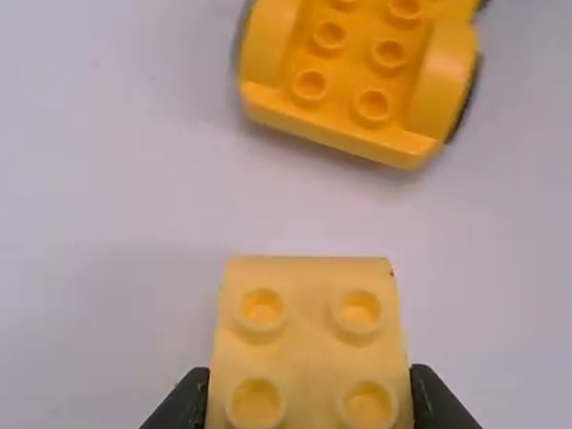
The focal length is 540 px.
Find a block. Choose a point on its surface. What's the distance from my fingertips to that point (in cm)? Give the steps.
Where the fingertips would meet: at (303, 397), depth ≈ 9.5 cm
Block: at (308, 417), depth ≈ 8.2 cm
Ahead = object depth - fingertip depth = 8.2 - 9.5 = -1.3 cm
Right of the fingertips ≈ 0.1 cm
Down from the fingertips ≈ -0.2 cm
Total distance = sqrt(ahead^2 + right^2 + down^2) = sqrt((-1.3)^2 + 0.1^2 + (-0.2)^2) = 1.3 cm
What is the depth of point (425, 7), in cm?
14.8
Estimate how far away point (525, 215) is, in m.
0.150
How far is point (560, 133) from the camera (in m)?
0.160
